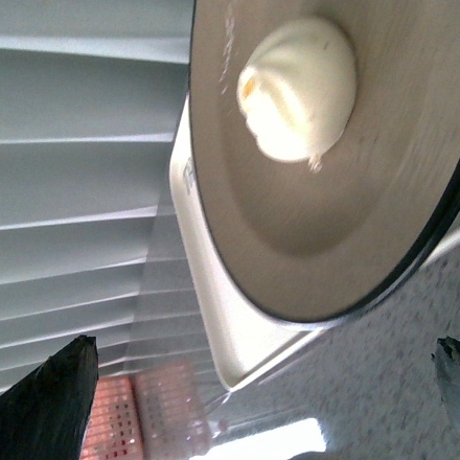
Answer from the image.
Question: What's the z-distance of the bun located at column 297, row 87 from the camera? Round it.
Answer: roughly 0.16 m

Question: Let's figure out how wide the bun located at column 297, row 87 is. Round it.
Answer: roughly 0.05 m

